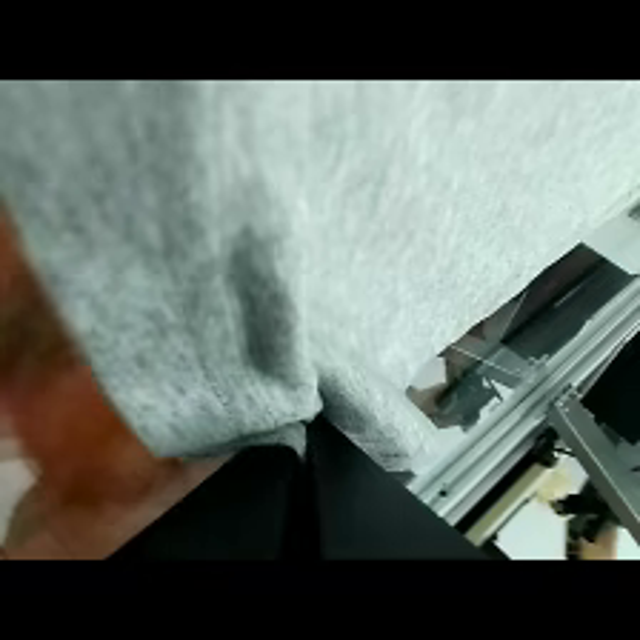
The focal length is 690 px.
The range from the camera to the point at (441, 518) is 4.3 inches.
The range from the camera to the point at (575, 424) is 21.9 inches.
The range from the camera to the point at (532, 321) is 18.4 inches.
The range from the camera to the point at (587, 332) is 20.5 inches.
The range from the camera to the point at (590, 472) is 21.2 inches.
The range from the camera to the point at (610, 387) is 27.0 inches.
